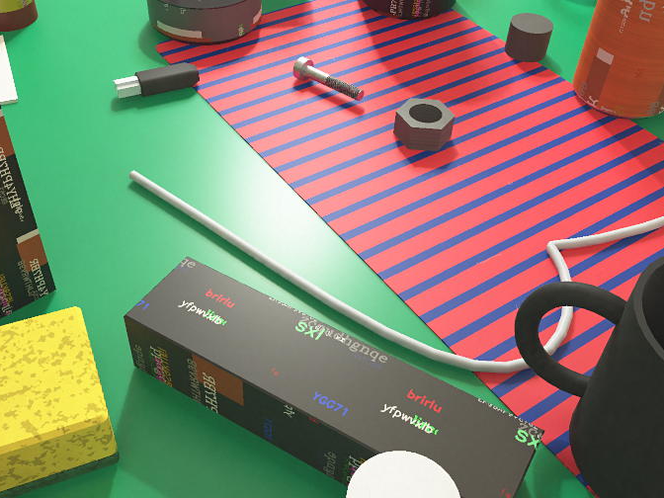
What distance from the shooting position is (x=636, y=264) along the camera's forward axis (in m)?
0.41

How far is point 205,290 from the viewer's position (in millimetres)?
333

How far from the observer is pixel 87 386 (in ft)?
0.98

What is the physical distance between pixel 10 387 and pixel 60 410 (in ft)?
0.08

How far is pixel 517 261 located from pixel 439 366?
8.6 centimetres

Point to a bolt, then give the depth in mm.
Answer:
(321, 77), 510 mm

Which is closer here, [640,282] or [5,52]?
[640,282]

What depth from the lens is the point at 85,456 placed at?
29.9 cm

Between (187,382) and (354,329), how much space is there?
0.09m

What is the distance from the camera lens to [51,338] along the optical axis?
0.31m

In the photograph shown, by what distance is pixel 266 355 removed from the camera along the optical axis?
1.016ft

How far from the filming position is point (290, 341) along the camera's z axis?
12.42 inches

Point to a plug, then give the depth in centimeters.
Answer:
(158, 80), 49.6 centimeters

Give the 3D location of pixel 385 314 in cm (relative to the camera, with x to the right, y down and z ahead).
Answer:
(2.7, 3.3, 37.7)

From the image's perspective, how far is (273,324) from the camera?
32.2cm

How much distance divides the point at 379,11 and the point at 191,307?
354 mm

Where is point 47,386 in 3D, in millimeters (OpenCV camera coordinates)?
(-112, 54, 297)

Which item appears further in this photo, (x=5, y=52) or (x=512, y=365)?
(x=5, y=52)

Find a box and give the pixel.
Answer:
(318, 385)
